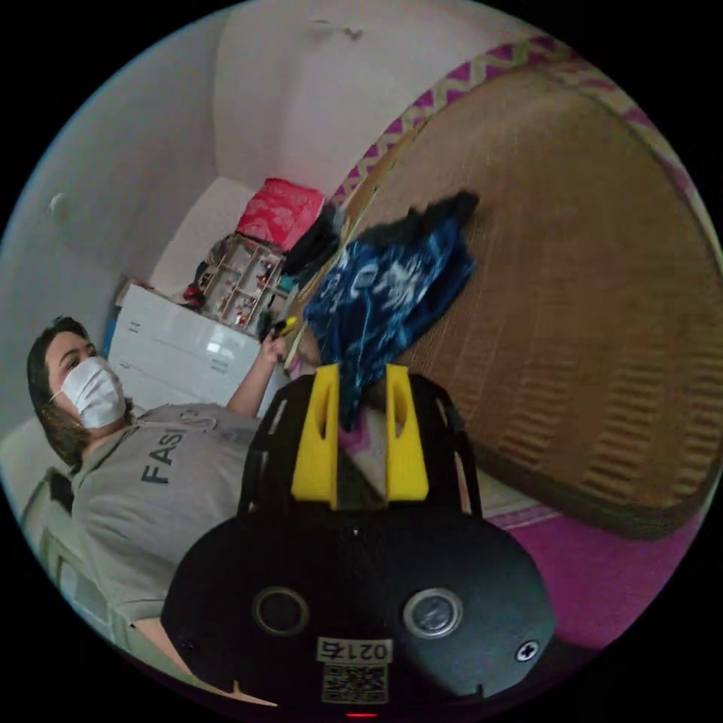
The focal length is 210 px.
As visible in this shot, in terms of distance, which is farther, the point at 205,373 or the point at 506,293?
the point at 205,373

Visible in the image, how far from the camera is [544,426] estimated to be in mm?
151

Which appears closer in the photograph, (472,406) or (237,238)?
(472,406)

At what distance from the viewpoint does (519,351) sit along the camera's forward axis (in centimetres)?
19.5

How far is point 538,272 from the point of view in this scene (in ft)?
0.628

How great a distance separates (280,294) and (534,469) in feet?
12.365

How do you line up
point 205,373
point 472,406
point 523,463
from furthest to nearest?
point 205,373 > point 472,406 > point 523,463

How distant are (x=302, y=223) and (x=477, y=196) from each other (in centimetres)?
326.0

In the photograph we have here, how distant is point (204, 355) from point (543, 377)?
341.4cm

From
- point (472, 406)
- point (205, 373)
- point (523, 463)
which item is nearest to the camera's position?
point (523, 463)

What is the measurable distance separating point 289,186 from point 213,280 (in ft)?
6.347

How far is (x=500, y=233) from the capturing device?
253mm

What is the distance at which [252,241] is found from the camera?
2841 millimetres

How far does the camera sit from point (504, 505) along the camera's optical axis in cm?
15.8

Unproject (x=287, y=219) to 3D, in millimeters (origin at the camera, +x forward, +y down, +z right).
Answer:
(2652, -2252, -1178)

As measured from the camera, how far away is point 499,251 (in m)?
0.250

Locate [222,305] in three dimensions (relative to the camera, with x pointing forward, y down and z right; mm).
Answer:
(2984, -1033, -2367)

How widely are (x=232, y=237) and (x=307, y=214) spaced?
1297 mm

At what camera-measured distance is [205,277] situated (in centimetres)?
268.0

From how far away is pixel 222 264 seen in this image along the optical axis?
274.3 centimetres

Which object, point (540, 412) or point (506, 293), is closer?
point (540, 412)

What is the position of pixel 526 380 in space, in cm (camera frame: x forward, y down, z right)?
(18.0, 1.3, 16.6)

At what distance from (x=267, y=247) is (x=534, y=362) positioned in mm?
3834
